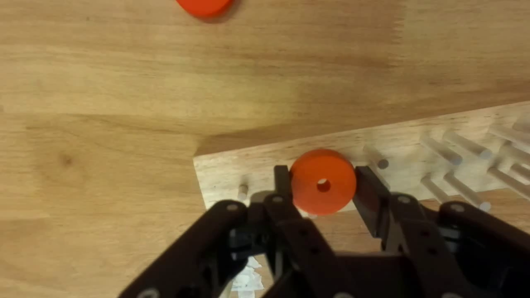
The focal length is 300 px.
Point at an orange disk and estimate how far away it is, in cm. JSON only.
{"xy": [316, 169], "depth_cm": 15.6}
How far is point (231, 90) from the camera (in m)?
0.184
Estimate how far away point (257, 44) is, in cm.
17.5
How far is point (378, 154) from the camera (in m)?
0.182
